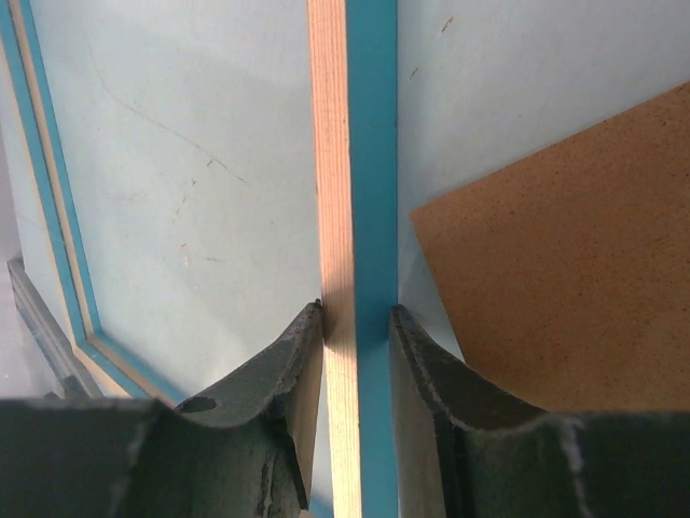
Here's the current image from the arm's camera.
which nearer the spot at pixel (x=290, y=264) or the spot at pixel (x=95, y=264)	The spot at pixel (x=290, y=264)
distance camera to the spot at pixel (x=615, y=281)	0.099m
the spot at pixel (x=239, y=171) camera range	0.192m
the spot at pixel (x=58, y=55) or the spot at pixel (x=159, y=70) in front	The spot at pixel (x=159, y=70)
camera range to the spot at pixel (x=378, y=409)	0.152m
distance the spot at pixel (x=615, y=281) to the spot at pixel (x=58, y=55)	0.348m
